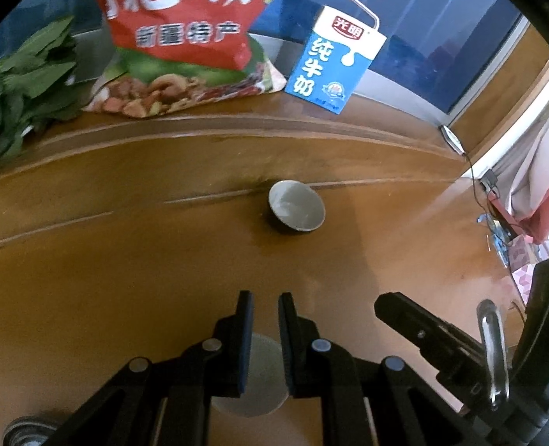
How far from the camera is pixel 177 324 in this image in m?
0.165

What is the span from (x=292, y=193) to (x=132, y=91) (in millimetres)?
180

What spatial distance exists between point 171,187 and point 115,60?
12.9 centimetres

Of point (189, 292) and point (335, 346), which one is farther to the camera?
point (189, 292)

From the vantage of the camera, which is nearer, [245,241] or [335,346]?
[335,346]

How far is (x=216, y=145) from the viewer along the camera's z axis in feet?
0.590

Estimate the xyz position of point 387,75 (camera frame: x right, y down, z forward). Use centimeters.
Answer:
(17.9, -23.2, 28.9)

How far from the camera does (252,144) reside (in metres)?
0.195

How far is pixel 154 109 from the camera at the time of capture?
5.18 inches

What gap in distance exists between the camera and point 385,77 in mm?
293

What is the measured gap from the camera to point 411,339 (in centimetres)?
11.2

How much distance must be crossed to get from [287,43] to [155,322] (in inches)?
11.86

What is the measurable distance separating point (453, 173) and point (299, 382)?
0.674 metres

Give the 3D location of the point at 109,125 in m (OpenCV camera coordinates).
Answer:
(-0.113, -0.070, 0.127)

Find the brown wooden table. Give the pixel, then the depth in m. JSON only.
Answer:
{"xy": [118, 268], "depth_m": 0.168}

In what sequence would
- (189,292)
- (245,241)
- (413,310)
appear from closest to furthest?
(413,310) → (189,292) → (245,241)

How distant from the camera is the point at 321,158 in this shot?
25.2 cm

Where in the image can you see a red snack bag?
[180, 30]

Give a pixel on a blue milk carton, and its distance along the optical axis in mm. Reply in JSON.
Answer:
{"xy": [332, 61], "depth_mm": 186}

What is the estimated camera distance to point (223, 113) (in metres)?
0.170
